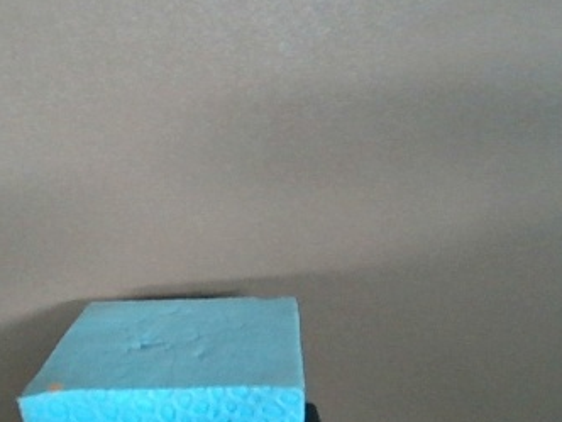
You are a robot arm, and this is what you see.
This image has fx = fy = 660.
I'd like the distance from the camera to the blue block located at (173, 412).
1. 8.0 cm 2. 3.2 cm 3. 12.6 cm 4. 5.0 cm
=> 3
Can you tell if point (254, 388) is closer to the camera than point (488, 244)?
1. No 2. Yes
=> 2
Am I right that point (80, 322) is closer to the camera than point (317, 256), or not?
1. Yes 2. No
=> 1
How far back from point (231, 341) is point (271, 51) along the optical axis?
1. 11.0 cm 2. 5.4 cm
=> 2
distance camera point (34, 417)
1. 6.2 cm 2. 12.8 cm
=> 2
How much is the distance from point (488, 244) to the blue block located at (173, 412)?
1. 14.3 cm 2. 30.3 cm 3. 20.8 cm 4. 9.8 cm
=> 1
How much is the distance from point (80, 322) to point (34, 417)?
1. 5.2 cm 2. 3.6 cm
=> 2
